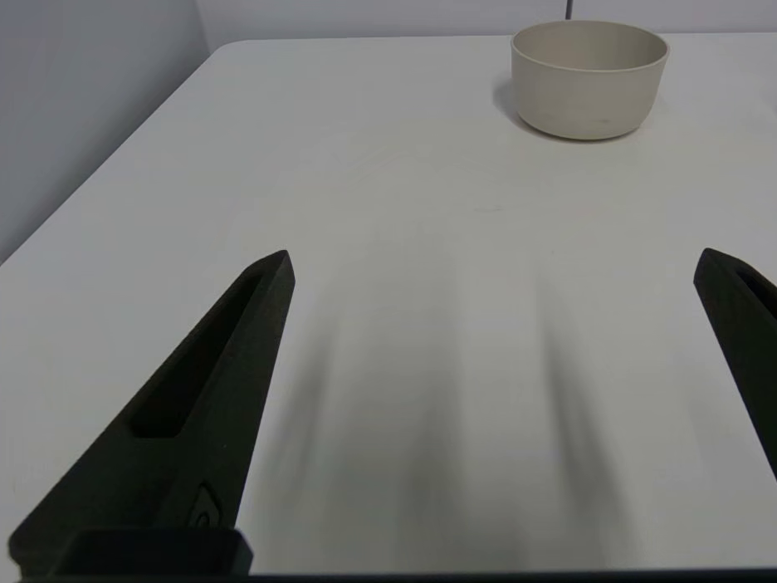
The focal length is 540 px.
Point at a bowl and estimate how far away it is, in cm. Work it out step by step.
Position in the image: (591, 100)
Edges: (512, 80), (660, 80)
Apparent size = 660 − 512 = 148 px
Actual size ≈ 10.5 cm
Depth = focal length × actual size ÷ apparent size = 540 × 10.5 ÷ 148 = 38.3 cm
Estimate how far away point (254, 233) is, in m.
0.314
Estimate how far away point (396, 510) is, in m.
0.188
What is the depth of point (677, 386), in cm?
22.7
